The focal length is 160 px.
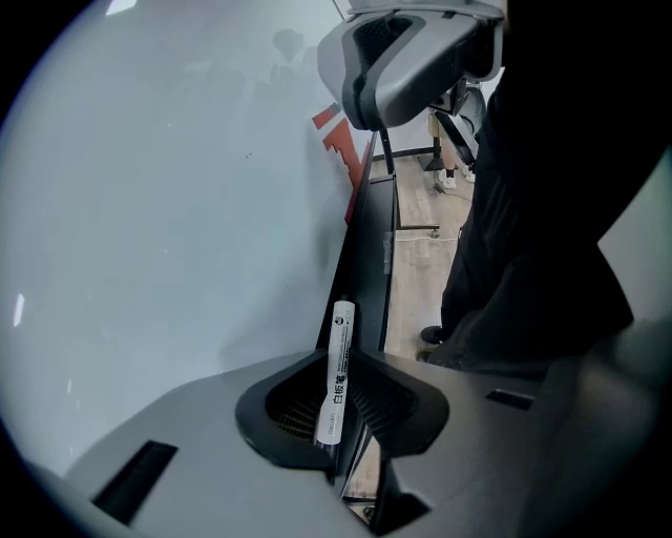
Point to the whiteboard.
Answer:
(159,211)

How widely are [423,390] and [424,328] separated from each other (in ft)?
2.829

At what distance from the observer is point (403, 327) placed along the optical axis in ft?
2.678

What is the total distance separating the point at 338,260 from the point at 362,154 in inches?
7.96

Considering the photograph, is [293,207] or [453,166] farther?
[453,166]

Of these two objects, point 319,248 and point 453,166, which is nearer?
point 319,248

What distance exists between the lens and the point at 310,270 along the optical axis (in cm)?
11.2

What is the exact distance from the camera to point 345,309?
0.376ft

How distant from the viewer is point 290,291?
0.095 metres

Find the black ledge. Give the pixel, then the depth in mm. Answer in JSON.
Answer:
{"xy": [366, 236], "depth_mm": 168}

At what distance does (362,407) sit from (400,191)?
1.666 metres

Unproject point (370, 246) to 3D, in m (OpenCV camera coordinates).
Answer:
(0.036, -0.025, 0.162)

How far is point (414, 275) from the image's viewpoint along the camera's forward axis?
91.9 cm

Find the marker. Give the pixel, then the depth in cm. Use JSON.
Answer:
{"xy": [336, 371], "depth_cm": 10.1}

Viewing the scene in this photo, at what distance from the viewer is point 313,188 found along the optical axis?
115mm

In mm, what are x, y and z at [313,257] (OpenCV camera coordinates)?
(-16, -9, 116)

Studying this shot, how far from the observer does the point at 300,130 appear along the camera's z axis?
0.312 feet

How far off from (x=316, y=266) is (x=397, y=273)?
3.070 ft

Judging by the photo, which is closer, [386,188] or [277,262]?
[277,262]

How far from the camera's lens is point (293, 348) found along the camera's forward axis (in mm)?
96
